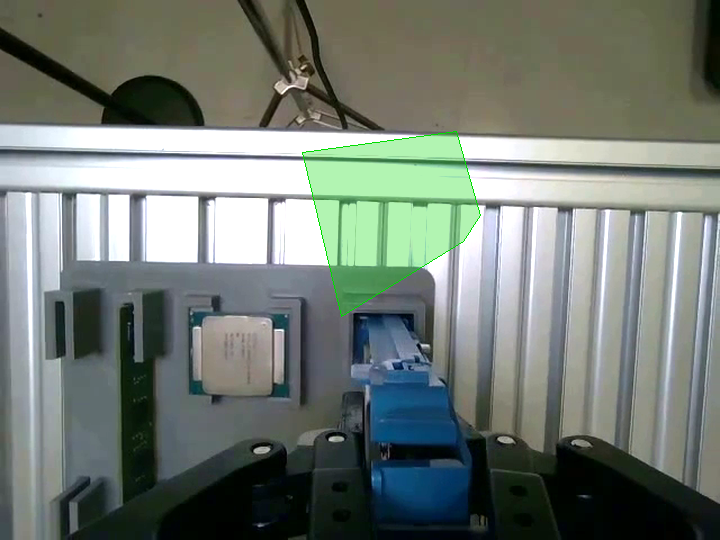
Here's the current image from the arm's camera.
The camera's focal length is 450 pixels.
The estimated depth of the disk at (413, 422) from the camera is 10.9 cm.
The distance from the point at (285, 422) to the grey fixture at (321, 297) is 7.2 cm.
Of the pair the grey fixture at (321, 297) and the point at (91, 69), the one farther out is the point at (91, 69).
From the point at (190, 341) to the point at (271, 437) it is 6.9 cm.
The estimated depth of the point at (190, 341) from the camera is 23.5 cm.
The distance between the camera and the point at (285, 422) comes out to 24.5 cm.
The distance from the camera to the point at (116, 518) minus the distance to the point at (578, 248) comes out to -16.8 cm.
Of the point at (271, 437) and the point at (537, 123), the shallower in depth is the point at (271, 437).
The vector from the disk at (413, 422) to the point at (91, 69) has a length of 129.9 cm.
